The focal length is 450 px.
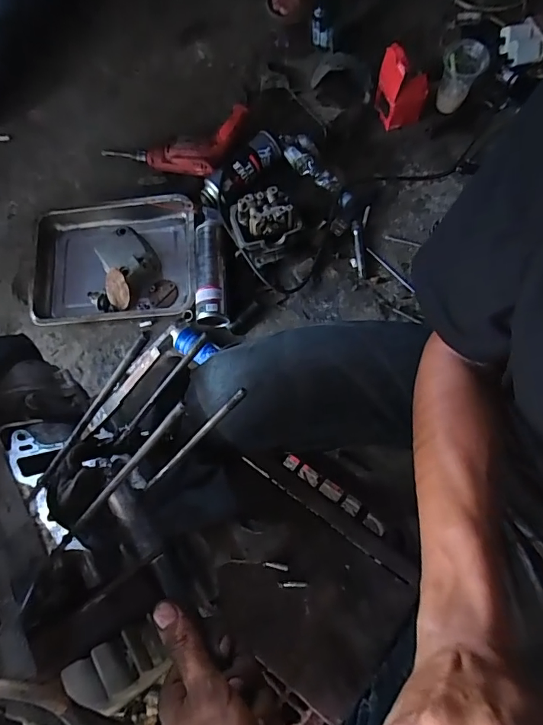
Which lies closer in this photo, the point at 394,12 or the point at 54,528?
the point at 54,528

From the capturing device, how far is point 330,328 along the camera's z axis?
0.507 metres

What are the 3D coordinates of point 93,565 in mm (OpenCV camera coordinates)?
(-134, 153, 338)

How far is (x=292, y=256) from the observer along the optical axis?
2.953 ft

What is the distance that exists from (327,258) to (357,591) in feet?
2.043

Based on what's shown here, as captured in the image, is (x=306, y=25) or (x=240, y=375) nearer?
(x=240, y=375)

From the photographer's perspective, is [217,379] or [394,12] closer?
[217,379]

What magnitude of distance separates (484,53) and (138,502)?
3.340 feet

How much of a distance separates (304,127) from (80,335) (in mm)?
670

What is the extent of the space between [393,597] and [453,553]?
0.219 m

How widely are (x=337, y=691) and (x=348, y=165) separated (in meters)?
0.908

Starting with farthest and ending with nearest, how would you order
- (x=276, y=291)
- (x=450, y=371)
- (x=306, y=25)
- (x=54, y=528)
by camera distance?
(x=306, y=25), (x=276, y=291), (x=450, y=371), (x=54, y=528)

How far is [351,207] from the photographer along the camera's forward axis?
91.1cm

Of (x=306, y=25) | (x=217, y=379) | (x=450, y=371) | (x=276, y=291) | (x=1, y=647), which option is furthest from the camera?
(x=306, y=25)

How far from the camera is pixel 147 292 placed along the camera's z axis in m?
0.931

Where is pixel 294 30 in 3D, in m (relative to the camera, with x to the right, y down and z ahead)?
(0.053, -0.786, 1.065)

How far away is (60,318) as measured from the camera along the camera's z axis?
36.23 inches

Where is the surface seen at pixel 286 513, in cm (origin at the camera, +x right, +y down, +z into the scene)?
(1.7, 17.1, 50.9)

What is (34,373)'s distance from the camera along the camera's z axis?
417mm

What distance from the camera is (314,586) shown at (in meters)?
0.485

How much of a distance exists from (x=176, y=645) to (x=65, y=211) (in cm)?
90.5

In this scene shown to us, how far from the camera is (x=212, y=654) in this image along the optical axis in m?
0.306

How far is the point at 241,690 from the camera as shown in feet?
0.988
